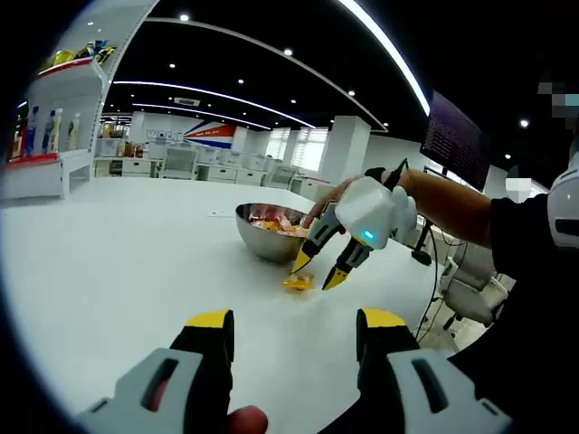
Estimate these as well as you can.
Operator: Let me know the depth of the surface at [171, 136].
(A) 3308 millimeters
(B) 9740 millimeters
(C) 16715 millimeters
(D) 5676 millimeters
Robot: D
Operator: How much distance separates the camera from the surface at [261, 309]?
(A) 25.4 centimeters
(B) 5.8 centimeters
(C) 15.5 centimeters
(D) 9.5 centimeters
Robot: A
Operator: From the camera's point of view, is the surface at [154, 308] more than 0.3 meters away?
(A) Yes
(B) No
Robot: B
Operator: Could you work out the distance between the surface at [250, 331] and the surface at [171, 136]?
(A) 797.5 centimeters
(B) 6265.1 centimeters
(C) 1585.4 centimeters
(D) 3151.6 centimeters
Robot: A
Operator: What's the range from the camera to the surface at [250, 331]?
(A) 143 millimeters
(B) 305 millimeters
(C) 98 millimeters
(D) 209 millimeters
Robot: D
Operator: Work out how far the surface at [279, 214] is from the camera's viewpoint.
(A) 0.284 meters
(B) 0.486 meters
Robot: B
